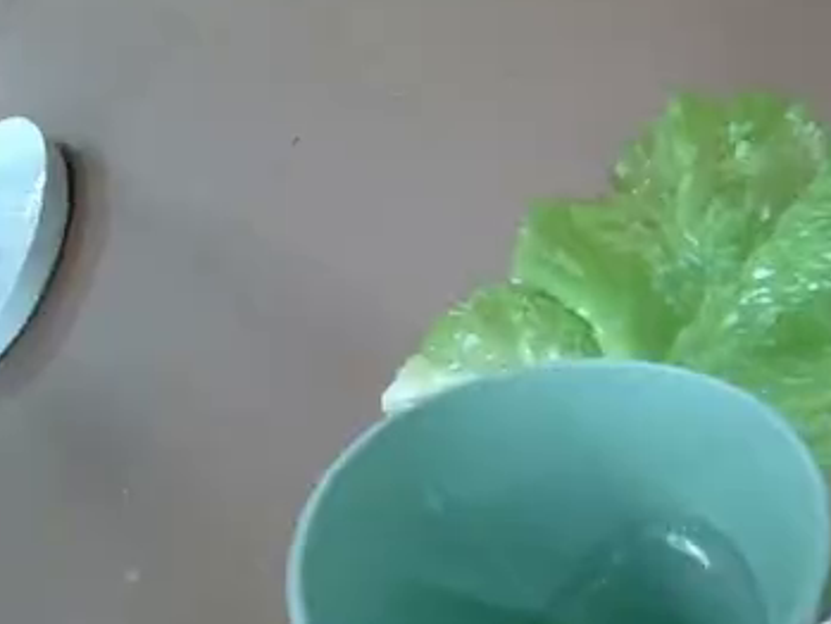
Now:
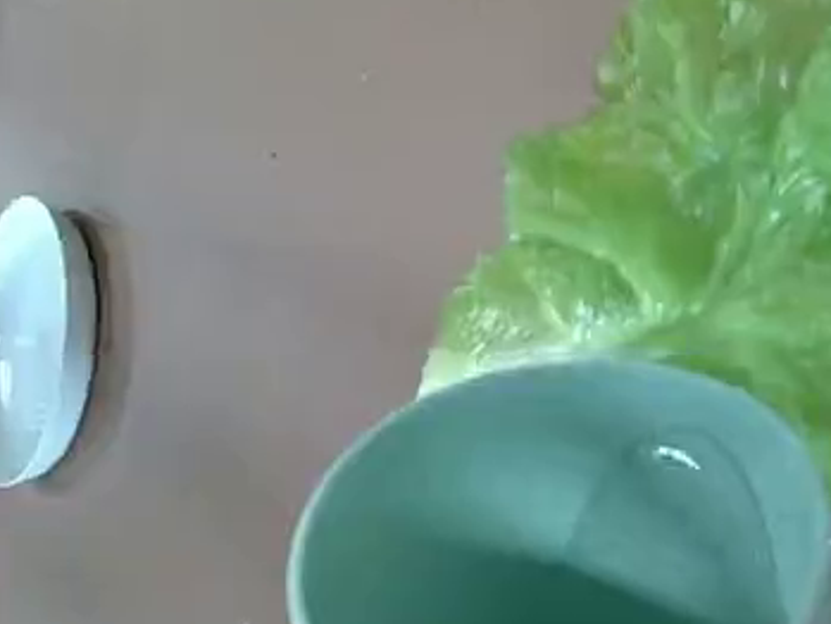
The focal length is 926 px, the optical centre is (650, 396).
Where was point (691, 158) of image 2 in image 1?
[675, 256]
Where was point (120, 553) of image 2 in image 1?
[16, 480]
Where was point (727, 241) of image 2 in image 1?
[688, 330]
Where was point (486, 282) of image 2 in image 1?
[478, 312]
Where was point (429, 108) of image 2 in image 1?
[447, 148]
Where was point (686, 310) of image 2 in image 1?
hidden
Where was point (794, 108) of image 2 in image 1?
[768, 239]
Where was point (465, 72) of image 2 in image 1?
[488, 127]
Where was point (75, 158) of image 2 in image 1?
[80, 96]
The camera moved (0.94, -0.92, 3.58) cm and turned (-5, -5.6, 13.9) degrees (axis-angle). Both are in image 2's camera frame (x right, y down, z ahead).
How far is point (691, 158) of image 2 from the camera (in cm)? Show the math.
Match in image 1: (675, 256)
Lens distortion: small
Without the rotation = (675, 256) rotated by (5, 5.6, -13.9) degrees = (721, 159)
Disparity in x = 721 − 691 = 30 px
Pixels from centre = 721 − 650 = 71 px
Depth = (focal length × move right − pixels from centre × move ahead) / disparity = (926 × 0.94 − 71 × 3.58) / 30 = (870.44 − 254.18) / 30 = 616.26 / 30 = 20.5 cm
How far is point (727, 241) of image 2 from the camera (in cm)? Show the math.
Match in image 1: (688, 330)
Lens distortion: small
Without the rotation = (688, 330) rotated by (5, 5.6, -13.9) degrees = (752, 230)
Disparity in x = 752 − 727 = 25 px
Pixels from centre = 752 − 650 = 102 px
Depth = (focal length × move right − pixels from centre × move ahead) / disparity = (926 × 0.94 − 102 × 3.58) / 25 = (870.44 − 365.16) / 25 = 505.28 / 25 = 20.2 cm
